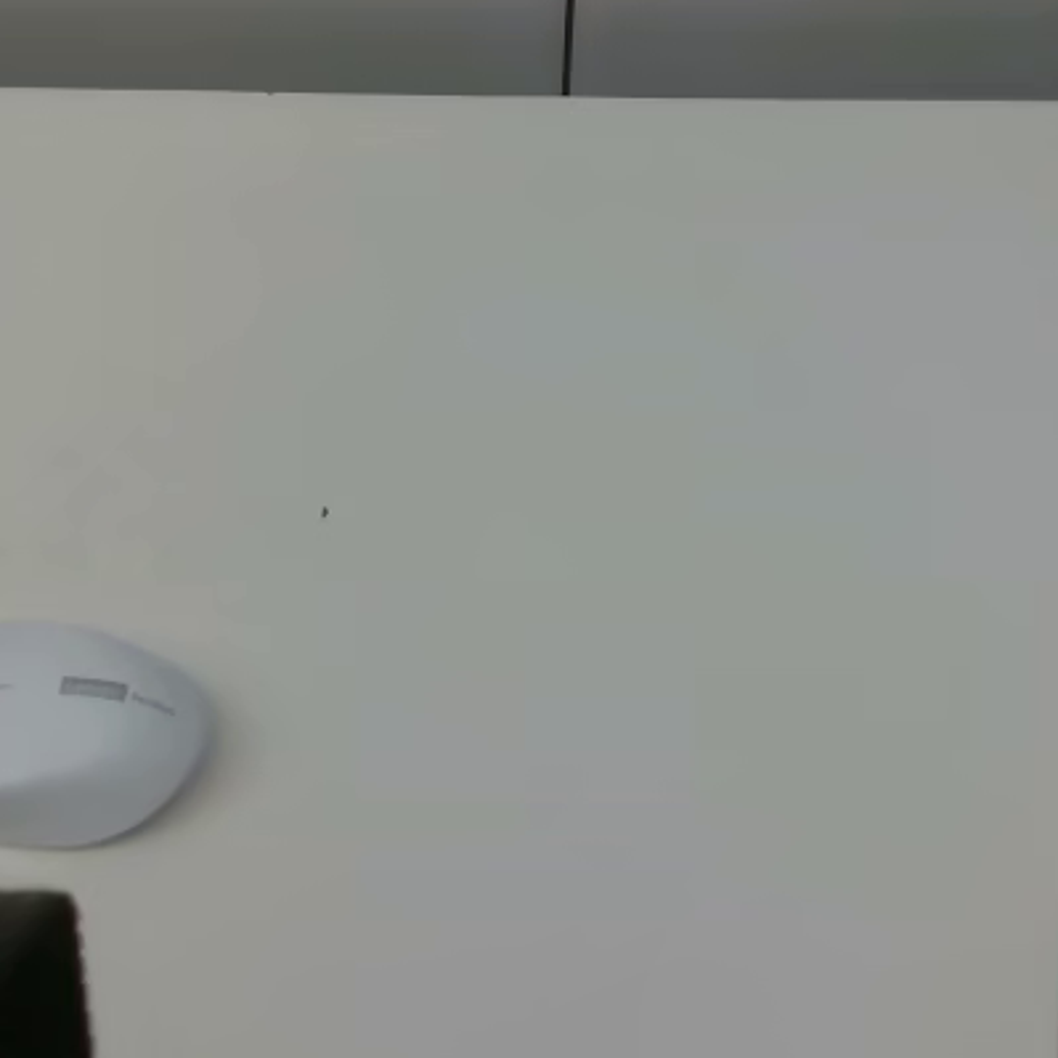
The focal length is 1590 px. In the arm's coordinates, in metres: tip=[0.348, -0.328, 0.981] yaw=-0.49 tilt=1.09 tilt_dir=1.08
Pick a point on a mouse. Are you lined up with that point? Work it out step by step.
Mouse: pixel (17, 735)
Going straight down, the gripper lands: below the picture
Gap right in the picture: about -0.125 m
Gap up in the picture: about 0.159 m
Picture right, in the arm's axes = (cos(yaw), sin(yaw)) = (cos(-0.49), sin(-0.49)) = (0.882, -0.471)
Picture up, in the arm's axes = (-sin(yaw), cos(yaw)) = (0.471, 0.882)
Move = gap right * picture right + gap up * picture up = -0.125 * (0.882, -0.471) + 0.159 * (0.471, 0.882) = (-0.035, 0.199) m
Goal = tip + move = (0.348, -0.328) + (-0.035, 0.199) = (0.313, -0.129) m
Length of the move = sqrt((-0.035)^2 + 0.199^2) = 0.202 m
Lined up (within 0.02 m)? 0.202 >= 0.02, so no
